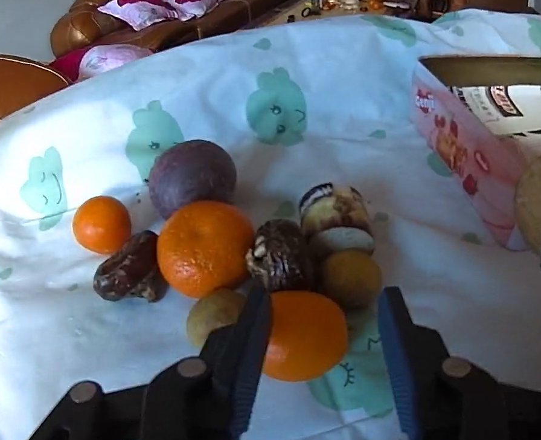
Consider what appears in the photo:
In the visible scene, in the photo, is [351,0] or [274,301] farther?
[351,0]

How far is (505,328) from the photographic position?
0.13 m

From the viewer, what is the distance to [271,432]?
0.12 m

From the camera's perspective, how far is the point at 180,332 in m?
0.17

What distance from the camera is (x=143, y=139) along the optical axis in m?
0.26

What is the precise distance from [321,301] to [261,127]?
0.17m

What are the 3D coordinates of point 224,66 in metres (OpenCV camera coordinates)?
(-0.036, -0.112, 0.254)

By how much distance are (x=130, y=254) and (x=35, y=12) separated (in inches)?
103.17

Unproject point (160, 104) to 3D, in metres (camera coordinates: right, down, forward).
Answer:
(-0.081, -0.082, 0.251)

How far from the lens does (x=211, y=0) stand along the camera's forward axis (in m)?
2.37

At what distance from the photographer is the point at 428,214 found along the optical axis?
191 mm

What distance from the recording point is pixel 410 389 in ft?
0.23

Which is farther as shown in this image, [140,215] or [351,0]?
[351,0]

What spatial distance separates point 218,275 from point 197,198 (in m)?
0.05

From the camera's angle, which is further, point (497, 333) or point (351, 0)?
point (351, 0)

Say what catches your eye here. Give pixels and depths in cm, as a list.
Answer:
- purple passion fruit (192, 179): 18.6 cm
- tin (461, 148): 18.9 cm

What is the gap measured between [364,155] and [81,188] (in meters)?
0.20

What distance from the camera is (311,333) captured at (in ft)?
0.41
